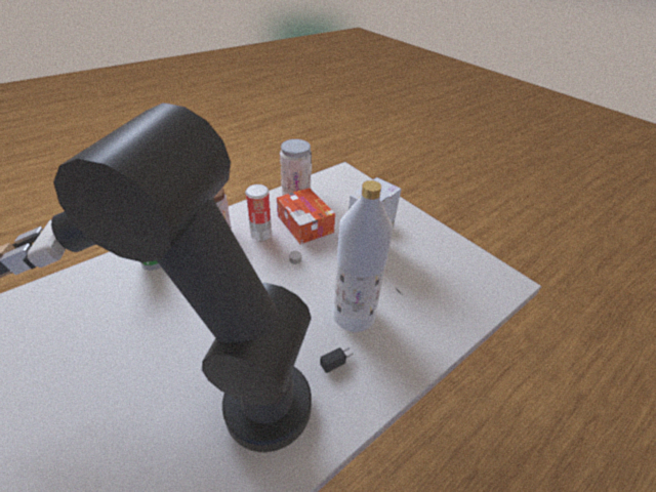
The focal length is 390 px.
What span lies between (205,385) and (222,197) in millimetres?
421

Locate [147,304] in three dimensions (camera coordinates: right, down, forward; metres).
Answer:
(-0.369, 0.120, 0.788)

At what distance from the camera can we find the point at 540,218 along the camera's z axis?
2.535 m

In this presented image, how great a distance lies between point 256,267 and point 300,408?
0.366m

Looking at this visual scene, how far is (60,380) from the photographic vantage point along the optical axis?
659 mm

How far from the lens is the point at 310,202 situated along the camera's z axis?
3.194 ft

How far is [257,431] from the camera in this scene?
0.577 metres

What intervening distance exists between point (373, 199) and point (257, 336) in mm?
267

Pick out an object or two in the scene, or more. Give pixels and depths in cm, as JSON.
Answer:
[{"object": "plug", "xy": [334, 359], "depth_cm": 68.4}, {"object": "bottle", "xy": [361, 259], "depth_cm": 63.0}, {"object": "can", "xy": [258, 212], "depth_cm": 88.6}, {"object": "box", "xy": [305, 215], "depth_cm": 93.2}]

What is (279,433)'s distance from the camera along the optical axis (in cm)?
57.6

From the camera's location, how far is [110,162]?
0.981 ft

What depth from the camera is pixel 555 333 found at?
6.055 ft

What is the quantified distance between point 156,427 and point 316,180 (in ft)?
2.536

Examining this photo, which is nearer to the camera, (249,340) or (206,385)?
(249,340)

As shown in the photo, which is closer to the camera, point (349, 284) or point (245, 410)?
point (245, 410)

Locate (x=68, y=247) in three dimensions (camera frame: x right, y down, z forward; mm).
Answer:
(-367, 2, 546)

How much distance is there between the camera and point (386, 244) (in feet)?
2.057

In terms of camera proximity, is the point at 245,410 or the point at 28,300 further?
the point at 28,300
